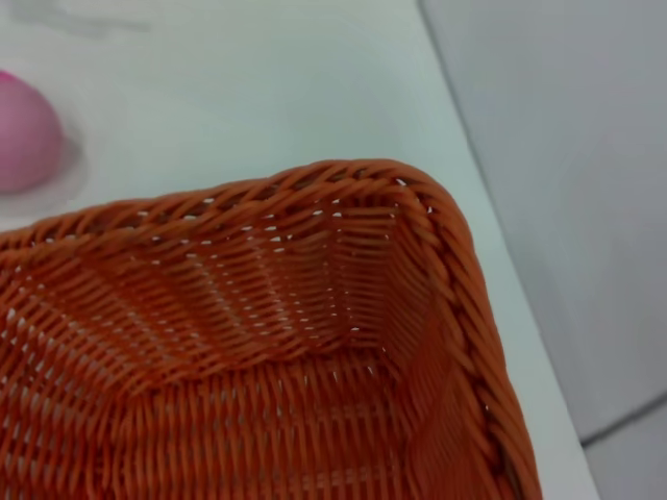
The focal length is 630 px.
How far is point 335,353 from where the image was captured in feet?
1.127

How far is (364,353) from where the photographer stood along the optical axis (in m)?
0.342

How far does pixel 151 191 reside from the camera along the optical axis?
1.226 feet
